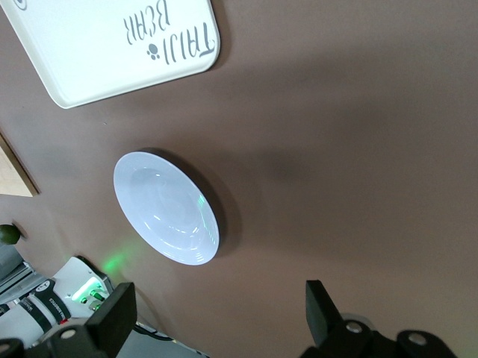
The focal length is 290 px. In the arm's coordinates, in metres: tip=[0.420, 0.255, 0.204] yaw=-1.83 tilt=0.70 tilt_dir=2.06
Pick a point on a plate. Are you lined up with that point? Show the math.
Plate: at (165, 206)
Going straight down, the gripper lands at: (327, 146)
Gap right in the image ~ -0.251 m
Gap up in the image ~ -0.168 m
Image right, in the arm's axes = (cos(yaw), sin(yaw)) = (cos(-1.83), sin(-1.83)) = (-0.256, -0.967)
Image up, in the arm's axes = (-sin(yaw), cos(yaw)) = (0.967, -0.256)
Move = gap right * image right + gap up * image up = -0.251 * (-0.256, -0.967) + (-0.168) * (0.967, -0.256) = (-0.098, 0.286) m
Goal = tip + move = (0.420, 0.255) + (-0.098, 0.286) = (0.322, 0.541) m
Distance to move = sqrt((-0.098)**2 + 0.286**2) = 0.302 m
Lined up (within 0.02 m)? 0.302 >= 0.02, so no
